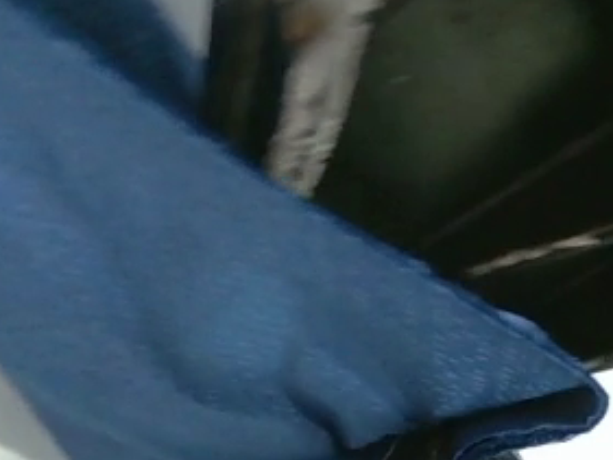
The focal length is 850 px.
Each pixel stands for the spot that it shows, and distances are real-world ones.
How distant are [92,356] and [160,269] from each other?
0.052ft

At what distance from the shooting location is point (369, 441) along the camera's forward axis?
108mm

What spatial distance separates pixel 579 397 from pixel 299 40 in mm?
57

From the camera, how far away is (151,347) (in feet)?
0.323

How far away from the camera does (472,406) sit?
9.9 centimetres

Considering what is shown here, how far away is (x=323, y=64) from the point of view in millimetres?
65

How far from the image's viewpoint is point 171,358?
98 millimetres

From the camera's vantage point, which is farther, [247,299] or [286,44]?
[247,299]

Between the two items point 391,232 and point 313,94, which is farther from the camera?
point 391,232

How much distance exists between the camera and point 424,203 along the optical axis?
87 millimetres

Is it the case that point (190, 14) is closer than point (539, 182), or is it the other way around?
point (539, 182)

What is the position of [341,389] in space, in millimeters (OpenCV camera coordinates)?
(4, 19, 101)

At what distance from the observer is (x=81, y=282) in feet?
0.315

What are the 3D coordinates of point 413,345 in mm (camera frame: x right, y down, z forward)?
(12, 13, 95)

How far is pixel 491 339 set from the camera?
9.2cm

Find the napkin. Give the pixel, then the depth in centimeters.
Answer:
(195,304), 9.3 centimeters

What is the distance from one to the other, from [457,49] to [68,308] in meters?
0.051

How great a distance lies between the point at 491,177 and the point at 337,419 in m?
0.038
